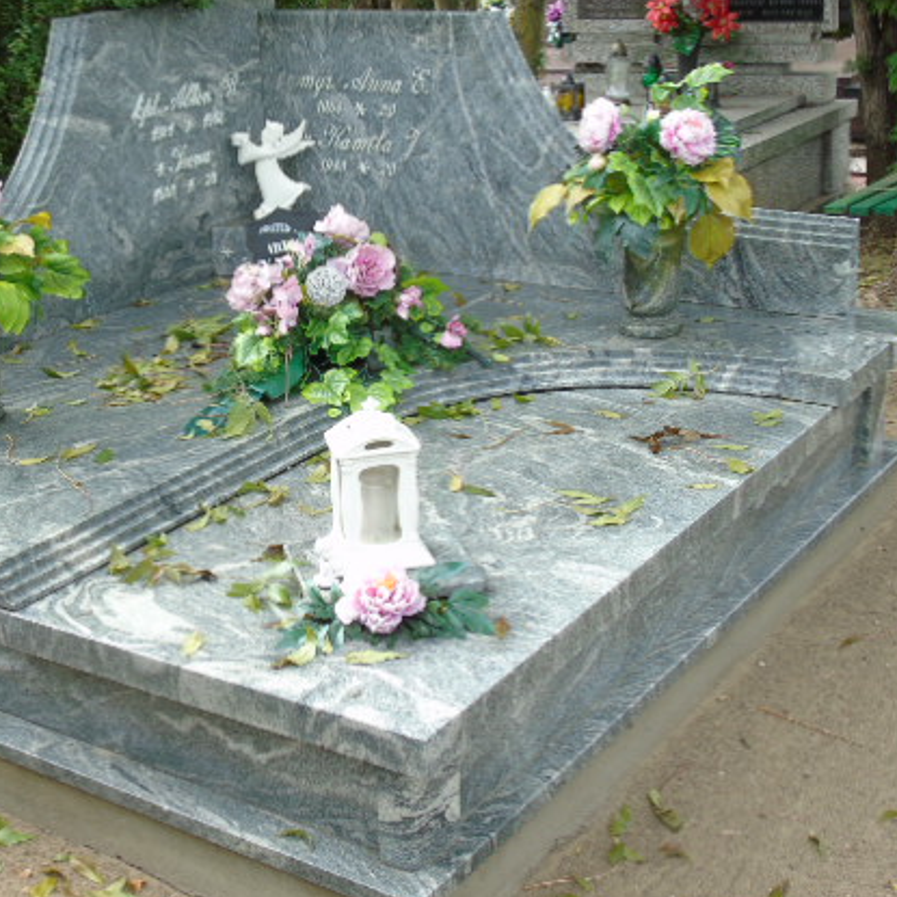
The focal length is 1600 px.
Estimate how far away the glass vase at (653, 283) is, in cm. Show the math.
Opposite edges: (652, 227), (648, 339)
True span ≈ 26.7 cm
Apparent span = sqrt((652 - 648)^2 + (339 - 227)^2) = 112 px
Depth = focal length * true span / apparent span = 1600 * 26.7 / 112 = 381.4 cm
